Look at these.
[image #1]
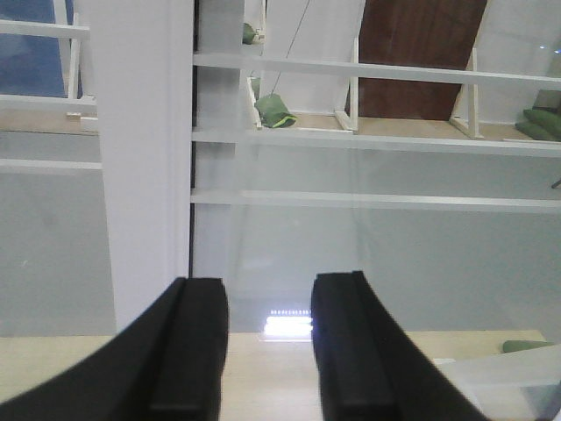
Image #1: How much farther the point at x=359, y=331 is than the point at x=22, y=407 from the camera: 1in.
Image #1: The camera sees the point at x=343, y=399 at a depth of 3in.
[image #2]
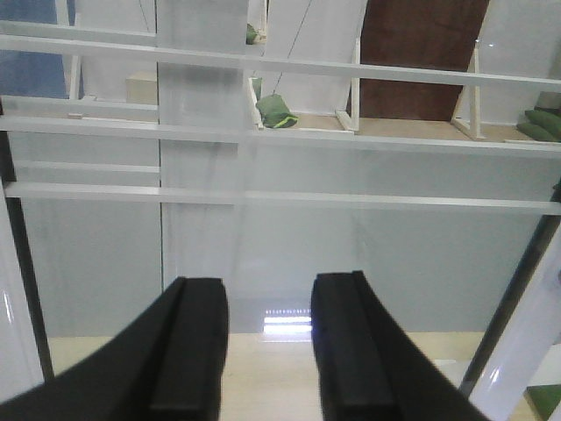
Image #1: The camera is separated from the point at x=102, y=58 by 13in.
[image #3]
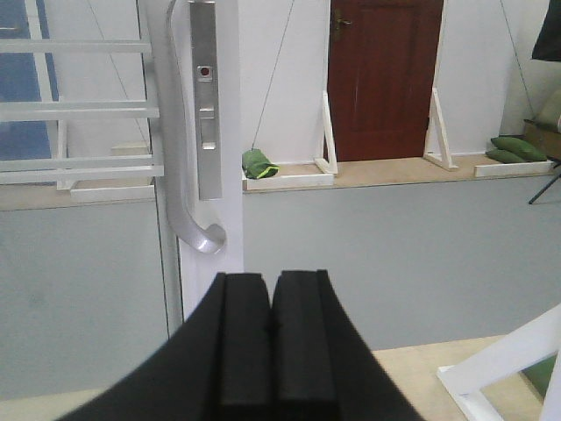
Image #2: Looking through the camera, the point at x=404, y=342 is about 3in away.
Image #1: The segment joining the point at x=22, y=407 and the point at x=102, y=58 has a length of 13in.
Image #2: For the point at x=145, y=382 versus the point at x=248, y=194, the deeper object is the point at x=248, y=194.
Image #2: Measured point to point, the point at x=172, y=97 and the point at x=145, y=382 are 14in apart.
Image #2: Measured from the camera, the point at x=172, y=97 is 16in away.
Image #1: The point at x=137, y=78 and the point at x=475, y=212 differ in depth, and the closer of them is the point at x=137, y=78.
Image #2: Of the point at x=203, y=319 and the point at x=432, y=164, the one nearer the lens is the point at x=203, y=319.
